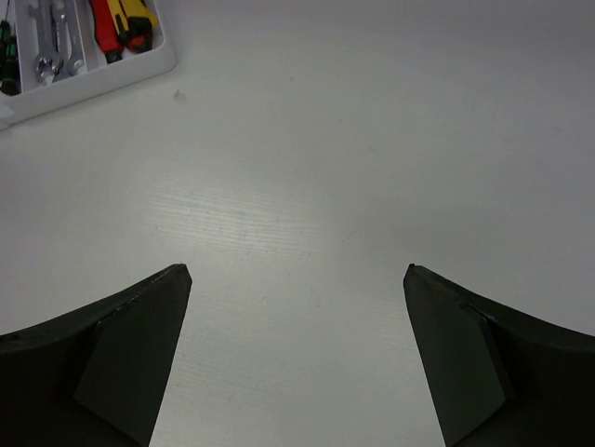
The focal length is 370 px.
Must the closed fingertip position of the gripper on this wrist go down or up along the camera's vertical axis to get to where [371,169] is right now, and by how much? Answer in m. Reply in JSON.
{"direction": "up", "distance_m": 0.076}

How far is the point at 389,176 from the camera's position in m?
0.39

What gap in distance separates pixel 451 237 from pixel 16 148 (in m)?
0.52

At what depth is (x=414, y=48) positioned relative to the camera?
0.44 metres

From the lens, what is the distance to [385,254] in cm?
36.1

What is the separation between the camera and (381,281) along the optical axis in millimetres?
353

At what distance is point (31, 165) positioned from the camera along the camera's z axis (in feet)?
1.43

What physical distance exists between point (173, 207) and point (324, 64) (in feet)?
0.81

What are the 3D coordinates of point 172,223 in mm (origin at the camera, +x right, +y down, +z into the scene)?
(-131, 1, 394)

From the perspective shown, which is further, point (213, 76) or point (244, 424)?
point (213, 76)

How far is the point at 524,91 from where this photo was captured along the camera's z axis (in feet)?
1.33

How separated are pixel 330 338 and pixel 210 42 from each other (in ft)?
1.28

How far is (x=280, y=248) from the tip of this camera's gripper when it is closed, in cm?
22.5

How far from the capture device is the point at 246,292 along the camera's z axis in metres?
0.36

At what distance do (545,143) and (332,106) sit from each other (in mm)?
230

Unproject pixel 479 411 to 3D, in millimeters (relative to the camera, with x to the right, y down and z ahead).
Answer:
(44, 45, 87)

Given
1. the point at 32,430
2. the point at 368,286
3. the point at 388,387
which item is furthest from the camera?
the point at 368,286

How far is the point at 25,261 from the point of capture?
15.59 inches

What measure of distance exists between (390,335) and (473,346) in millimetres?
262

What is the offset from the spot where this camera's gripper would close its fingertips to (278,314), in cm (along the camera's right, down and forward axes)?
(-1.5, 6.8, 20.4)

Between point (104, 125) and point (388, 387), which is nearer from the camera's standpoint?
point (388, 387)

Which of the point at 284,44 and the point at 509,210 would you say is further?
the point at 284,44

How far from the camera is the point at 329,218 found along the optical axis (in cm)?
37.9

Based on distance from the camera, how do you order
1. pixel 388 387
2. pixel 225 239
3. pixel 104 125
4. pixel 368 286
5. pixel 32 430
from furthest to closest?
pixel 104 125 → pixel 225 239 → pixel 368 286 → pixel 388 387 → pixel 32 430

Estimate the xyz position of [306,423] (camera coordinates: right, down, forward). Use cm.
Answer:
(1.1, 17.7, 32.0)

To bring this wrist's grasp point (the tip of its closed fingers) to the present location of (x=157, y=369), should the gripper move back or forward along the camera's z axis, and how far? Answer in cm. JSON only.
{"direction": "back", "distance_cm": 3.1}

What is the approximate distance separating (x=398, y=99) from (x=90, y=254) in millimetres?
381
